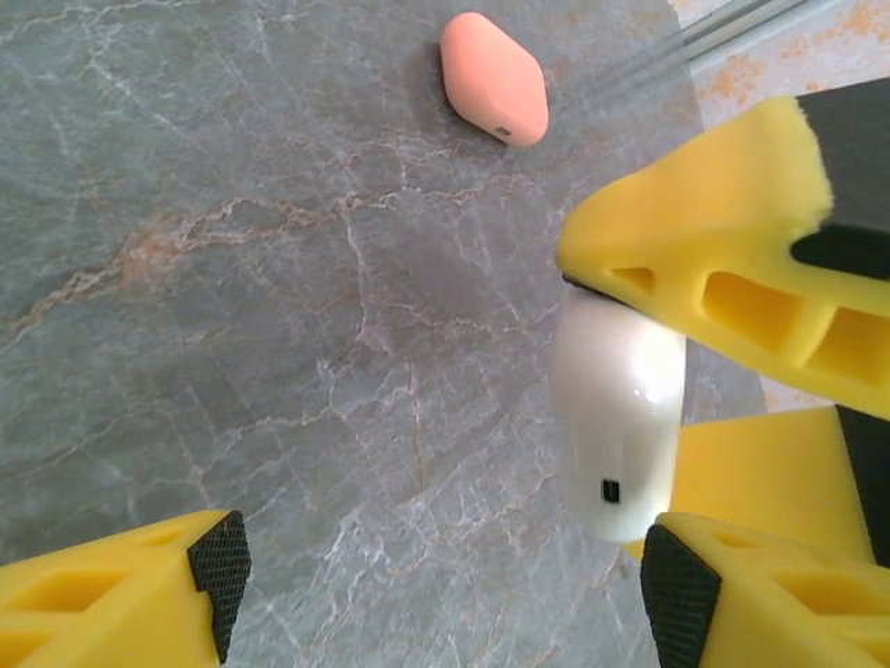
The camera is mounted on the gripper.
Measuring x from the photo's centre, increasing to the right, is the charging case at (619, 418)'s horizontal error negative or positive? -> positive
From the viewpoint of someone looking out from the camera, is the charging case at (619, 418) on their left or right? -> right
